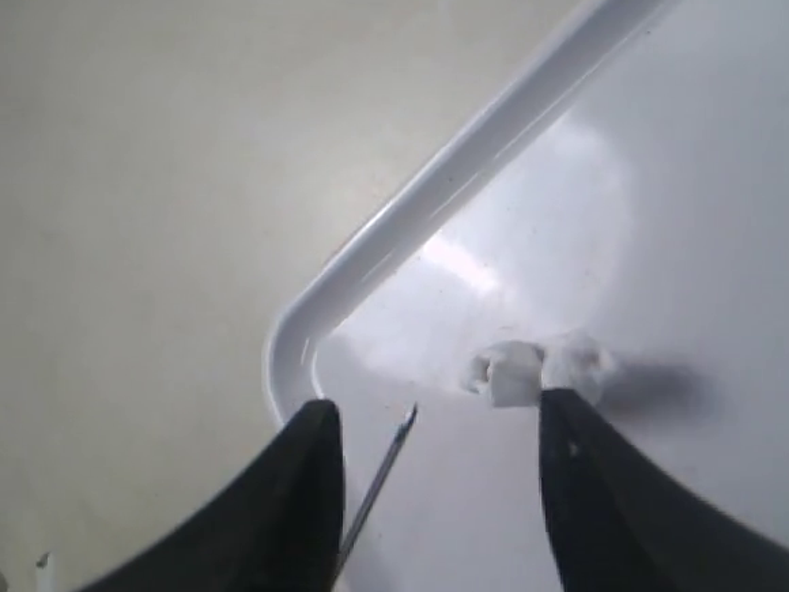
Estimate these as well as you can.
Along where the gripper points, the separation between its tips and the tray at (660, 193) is 3.2 in.
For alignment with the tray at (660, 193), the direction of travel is right.
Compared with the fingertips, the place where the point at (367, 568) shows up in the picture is lower.
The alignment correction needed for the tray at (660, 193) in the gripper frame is 2.5 in right and 1.0 in up.
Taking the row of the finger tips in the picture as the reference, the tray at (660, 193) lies above it.
